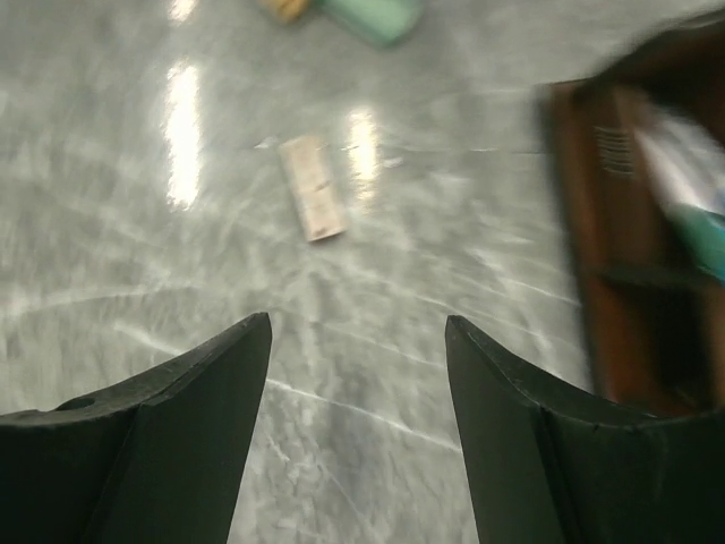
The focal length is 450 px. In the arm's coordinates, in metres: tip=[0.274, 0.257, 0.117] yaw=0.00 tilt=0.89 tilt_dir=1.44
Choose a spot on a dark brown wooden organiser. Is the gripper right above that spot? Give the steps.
Dark brown wooden organiser: pixel (653, 311)
Spot straight below the gripper: (334, 304)
Gap right in the picture ≈ 0.168 m
Gap up in the picture ≈ -0.004 m
Picture right, in the arm's axes = (cos(yaw), sin(yaw)) = (cos(0.00), sin(0.00)) = (1.000, 0.000)
Picture up, in the arm's axes = (-sin(yaw), cos(yaw)) = (0.000, 1.000)
Move = gap right × picture right + gap up × picture up = 0.168 × (1.000, 0.000) + (-0.004) × (0.000, 1.000) = (0.168, -0.004) m
New position = tip + move = (0.274, 0.257) + (0.168, -0.004) = (0.442, 0.253) m
Distance to move = √(0.168² + (-0.004)²) = 0.168 m
Lined up (within 0.02 m)? 0.168 ≥ 0.02, so no
